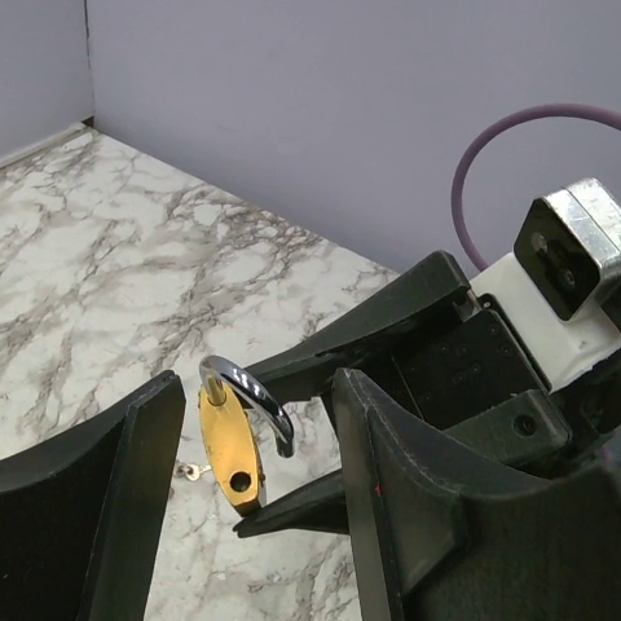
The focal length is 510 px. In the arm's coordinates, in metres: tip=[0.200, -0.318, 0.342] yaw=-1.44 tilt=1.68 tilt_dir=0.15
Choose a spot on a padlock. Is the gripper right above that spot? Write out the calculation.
Padlock: at (230, 446)
Spot straight below the gripper: (238, 456)
Gap right in the picture ≈ -0.003 m
Gap up in the picture ≈ 0.003 m
Picture right, in the arm's axes = (cos(yaw), sin(yaw)) = (cos(-1.44), sin(-1.44)) = (0.130, -0.991)
Picture up, in the arm's axes = (-sin(yaw), cos(yaw)) = (0.991, 0.130)
Move = gap right × picture right + gap up × picture up = -0.003 × (0.130, -0.991) + 0.003 × (0.991, 0.130) = (0.003, 0.003) m
Goal = tip + move = (0.200, -0.318) + (0.003, 0.003) = (0.203, -0.315) m
Length of the move = √(0.003² + 0.003²) = 0.004 m
Lined up (within 0.02 m)? 0.004 < 0.02, so yes
